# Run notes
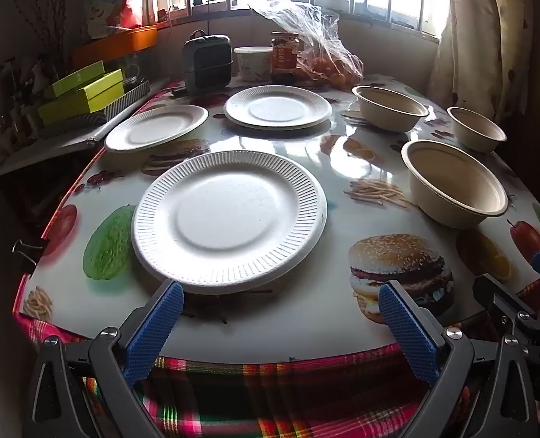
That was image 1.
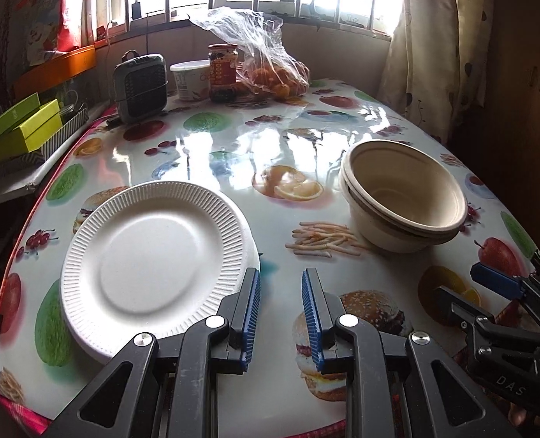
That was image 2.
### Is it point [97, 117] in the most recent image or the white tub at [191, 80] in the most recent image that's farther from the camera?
point [97, 117] in the most recent image

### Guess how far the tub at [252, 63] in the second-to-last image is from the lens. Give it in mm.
499 millimeters

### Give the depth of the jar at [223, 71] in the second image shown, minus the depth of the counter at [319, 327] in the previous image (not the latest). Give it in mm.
292 millimeters

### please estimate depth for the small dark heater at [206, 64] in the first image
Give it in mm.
421 millimeters

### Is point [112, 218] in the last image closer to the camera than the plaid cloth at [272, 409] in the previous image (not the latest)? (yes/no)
no

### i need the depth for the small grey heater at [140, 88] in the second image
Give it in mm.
368 millimeters

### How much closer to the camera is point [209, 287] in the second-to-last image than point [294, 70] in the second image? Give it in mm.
352 millimeters

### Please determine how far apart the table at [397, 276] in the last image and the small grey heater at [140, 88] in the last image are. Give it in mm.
511 millimeters

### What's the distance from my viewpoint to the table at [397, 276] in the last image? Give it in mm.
187 millimeters

